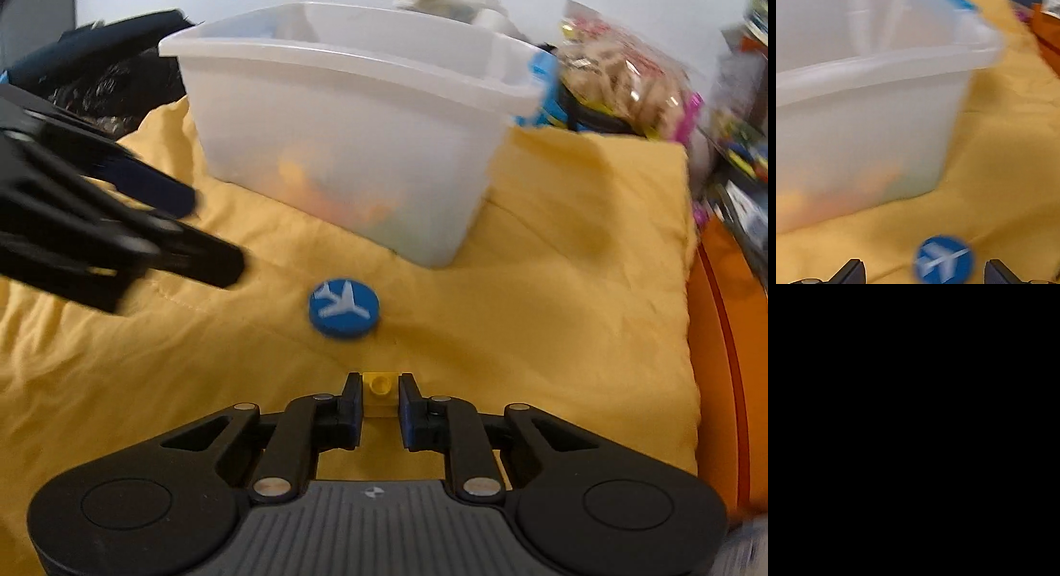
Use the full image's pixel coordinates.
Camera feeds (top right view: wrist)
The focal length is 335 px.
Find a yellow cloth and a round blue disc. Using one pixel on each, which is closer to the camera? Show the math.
Yellow cloth: at (1037, 164), depth: about 28.3 cm
Round blue disc: at (943, 263), depth: about 20.2 cm
Depths: 20.2 < 28.3
Closer: round blue disc
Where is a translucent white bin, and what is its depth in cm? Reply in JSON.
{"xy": [790, 97], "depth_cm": 12.6}
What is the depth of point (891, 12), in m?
0.263
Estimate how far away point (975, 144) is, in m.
0.301
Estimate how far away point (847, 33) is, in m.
0.273
